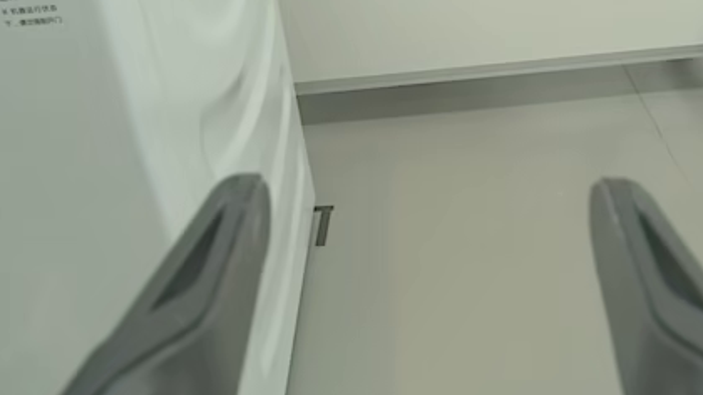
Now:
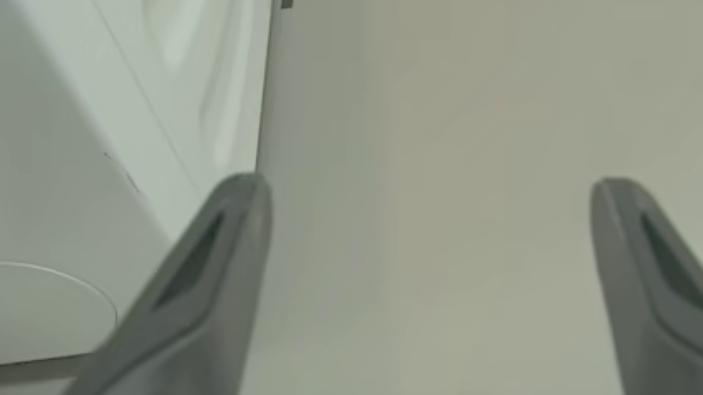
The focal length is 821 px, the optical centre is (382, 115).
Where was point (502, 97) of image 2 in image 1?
[497, 331]
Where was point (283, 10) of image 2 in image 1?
[318, 247]
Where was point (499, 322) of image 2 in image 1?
out of view
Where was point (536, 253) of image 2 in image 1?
out of view
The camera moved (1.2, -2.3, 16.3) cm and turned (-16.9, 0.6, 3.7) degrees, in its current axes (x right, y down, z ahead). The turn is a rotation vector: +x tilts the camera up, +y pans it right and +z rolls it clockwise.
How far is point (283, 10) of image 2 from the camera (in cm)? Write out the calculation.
In image 1: (318, 247)
Lens distortion: small
Without the rotation = (318, 247) rotated by (16.9, -0.6, -3.7) degrees = (310, 7)
Parallax in x = 310 - 283 = 27 px
Pixels from centre = 310 - 382 = -72 px
Depth = (focal length · move right - pixels from centre · move ahead) / parallax = (821 · 1.2 - (-72) · 16.3) / 27 = (985.2 - (-1173.6)) / 27 = 2158.8 / 27 = 80.0 cm
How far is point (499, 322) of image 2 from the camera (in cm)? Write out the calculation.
In image 1: out of view, so can't triangulate
Depth by eye ≈ 53.5 cm
